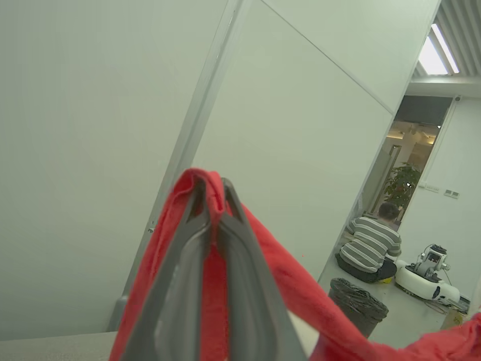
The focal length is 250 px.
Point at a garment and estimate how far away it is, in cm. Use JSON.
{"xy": [376, 241], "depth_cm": 287.4}
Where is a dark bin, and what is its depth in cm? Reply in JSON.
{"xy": [363, 309], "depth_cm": 125.0}
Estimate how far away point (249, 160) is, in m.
0.872
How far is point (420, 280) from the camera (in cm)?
278.9
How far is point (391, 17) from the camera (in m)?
1.068
